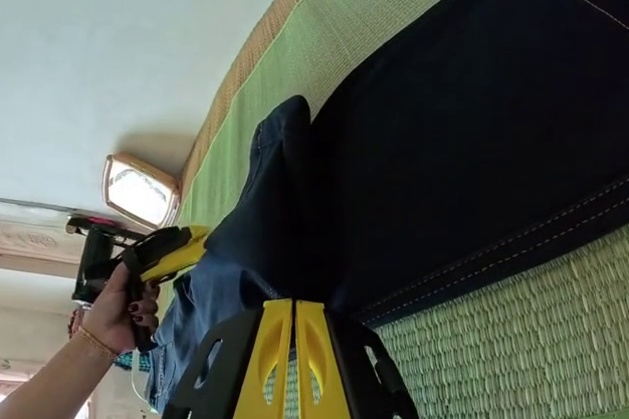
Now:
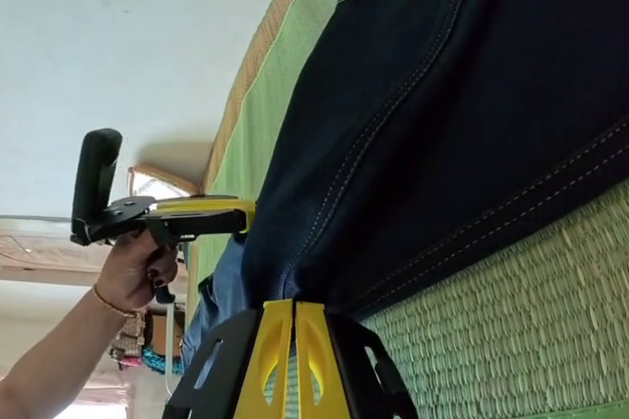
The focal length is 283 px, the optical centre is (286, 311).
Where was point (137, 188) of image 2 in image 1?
[113, 179]
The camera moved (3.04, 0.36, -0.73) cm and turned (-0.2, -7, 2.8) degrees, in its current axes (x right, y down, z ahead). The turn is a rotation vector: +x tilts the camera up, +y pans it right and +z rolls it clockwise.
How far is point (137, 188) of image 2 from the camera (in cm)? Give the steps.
Same point in image 1: (113, 179)
Lens distortion: too large to triangulate
Depth ≈ 124.1 cm
